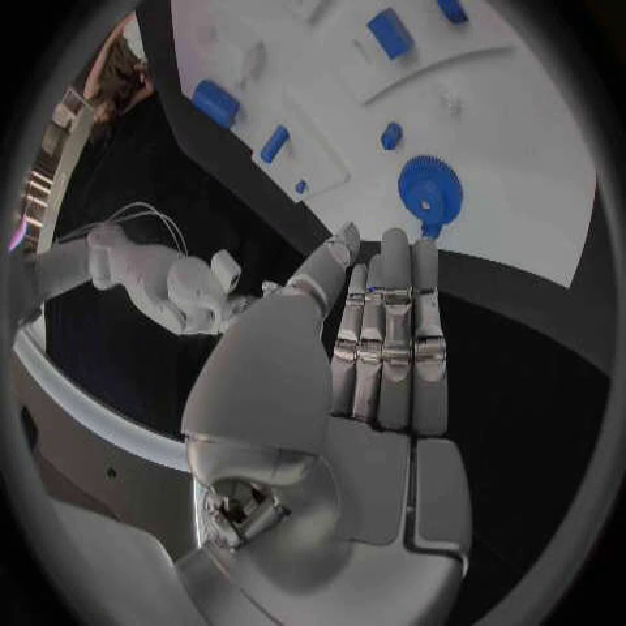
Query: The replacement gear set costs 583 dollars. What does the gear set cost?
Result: 583 dollars
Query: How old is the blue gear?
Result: Can't tell from the photo.
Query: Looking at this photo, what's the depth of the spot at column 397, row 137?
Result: Roughly 103 mm
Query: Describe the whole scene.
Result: A grey robot hand with jointed fingers extends toward a white work surface holding several blue parts, one of them a round gear. Another robot arm or hand is visible to the left, over a black area. The view is circular with dark edges, and part of a person appears at the upper left.
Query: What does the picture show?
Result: A grey robotic hand reaches toward a white surface with blue parts on it, including a toothed gear.
